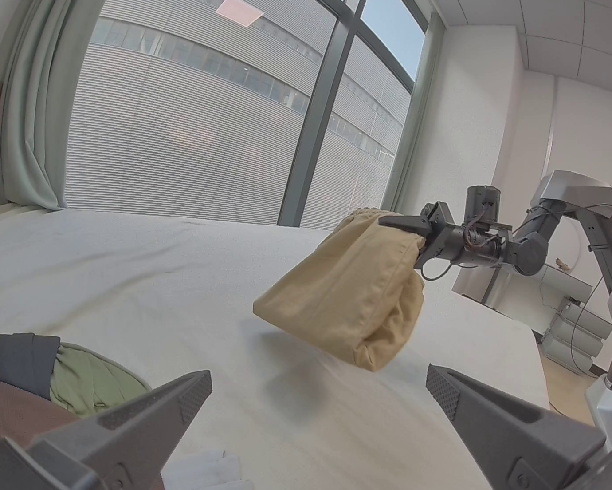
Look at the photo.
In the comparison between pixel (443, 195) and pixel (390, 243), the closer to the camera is pixel (390, 243).
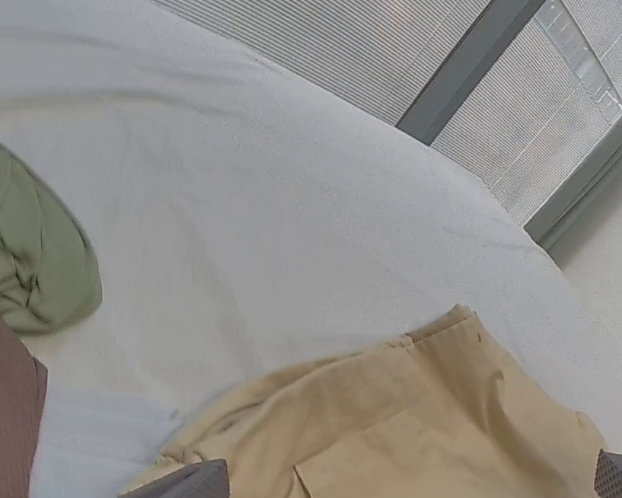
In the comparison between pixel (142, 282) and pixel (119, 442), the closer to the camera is pixel (119, 442).
